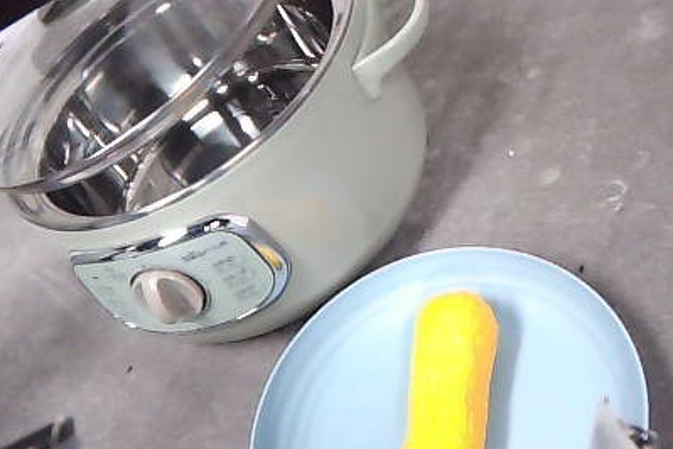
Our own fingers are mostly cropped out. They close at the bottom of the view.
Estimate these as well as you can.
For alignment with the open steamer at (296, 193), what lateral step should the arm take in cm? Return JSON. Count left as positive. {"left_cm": 2.2}
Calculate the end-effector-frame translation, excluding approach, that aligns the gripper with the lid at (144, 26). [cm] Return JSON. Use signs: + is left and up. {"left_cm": 12.8, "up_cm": 5.3}
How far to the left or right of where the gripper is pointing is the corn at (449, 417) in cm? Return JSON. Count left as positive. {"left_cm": -5.1}
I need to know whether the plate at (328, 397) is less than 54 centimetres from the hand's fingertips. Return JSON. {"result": true}
